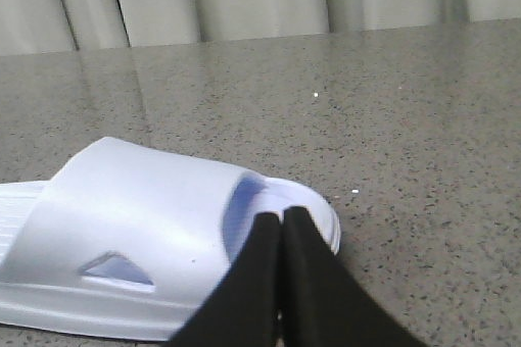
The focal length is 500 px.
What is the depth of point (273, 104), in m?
0.437
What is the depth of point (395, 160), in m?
0.326
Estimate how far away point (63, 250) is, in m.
0.205
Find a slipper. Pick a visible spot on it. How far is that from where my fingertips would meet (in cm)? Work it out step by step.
Where the fingertips would meet: at (285, 246), depth: about 11.7 cm
Slipper: at (113, 248), depth: about 20.4 cm
Ahead = object depth - fingertip depth = 20.4 - 11.7 = 8.7 cm
Right of the fingertips: about -6.9 cm
Down from the fingertips: about 2.4 cm
Straight-line distance = sqrt(ahead^2 + right^2 + down^2) = sqrt(8.7^2 + (-6.9)^2 + 2.4^2) = 11.4 cm
